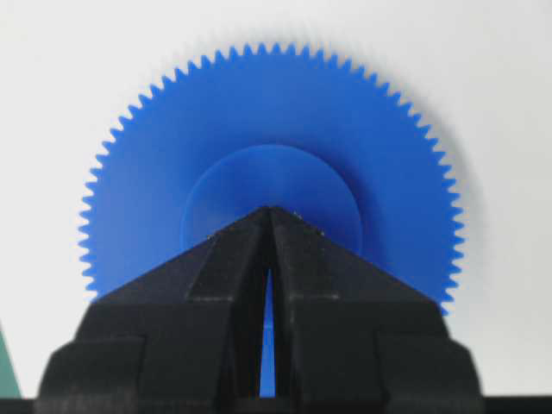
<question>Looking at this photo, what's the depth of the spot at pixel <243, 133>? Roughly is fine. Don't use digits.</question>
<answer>eighteen centimetres</answer>
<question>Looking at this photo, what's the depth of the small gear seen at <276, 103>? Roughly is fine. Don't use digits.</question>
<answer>eighteen centimetres</answer>
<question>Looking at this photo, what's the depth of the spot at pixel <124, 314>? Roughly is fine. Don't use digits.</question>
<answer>eight centimetres</answer>
